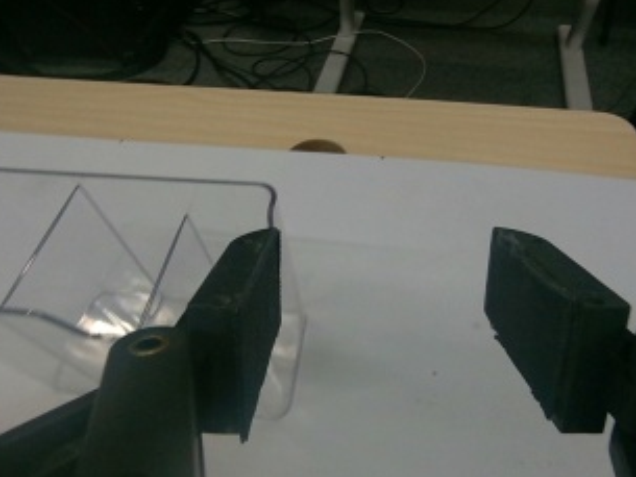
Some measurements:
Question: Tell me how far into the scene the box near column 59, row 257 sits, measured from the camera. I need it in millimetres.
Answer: About 187 mm

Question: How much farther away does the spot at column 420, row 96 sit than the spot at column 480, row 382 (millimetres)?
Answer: About 1121 mm

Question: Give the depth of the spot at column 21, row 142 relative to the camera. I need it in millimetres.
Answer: About 366 mm

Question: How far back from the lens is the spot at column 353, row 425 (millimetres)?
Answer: About 213 mm

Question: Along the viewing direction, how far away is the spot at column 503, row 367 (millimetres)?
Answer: About 221 mm

